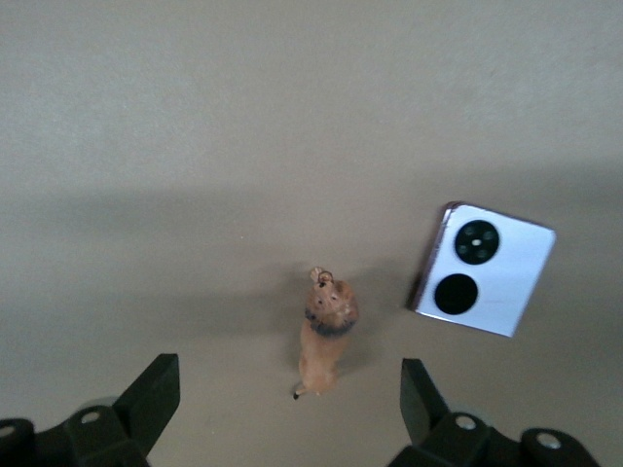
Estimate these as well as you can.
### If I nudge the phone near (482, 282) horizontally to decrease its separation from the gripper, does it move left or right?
left

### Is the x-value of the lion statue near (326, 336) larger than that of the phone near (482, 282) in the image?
no

